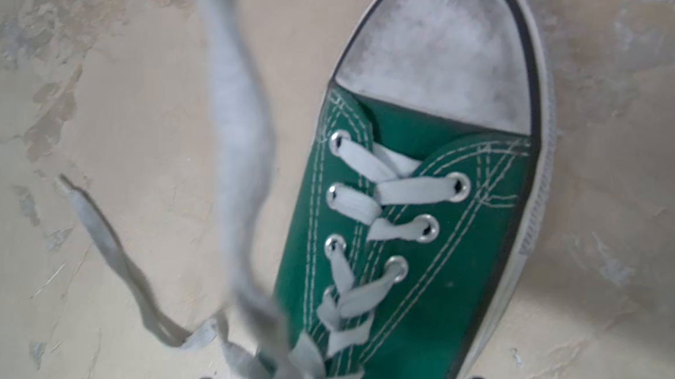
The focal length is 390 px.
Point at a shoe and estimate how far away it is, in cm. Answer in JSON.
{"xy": [418, 211], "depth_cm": 13.4}
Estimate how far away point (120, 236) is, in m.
0.237
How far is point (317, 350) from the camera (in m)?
0.123
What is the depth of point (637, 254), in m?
0.140
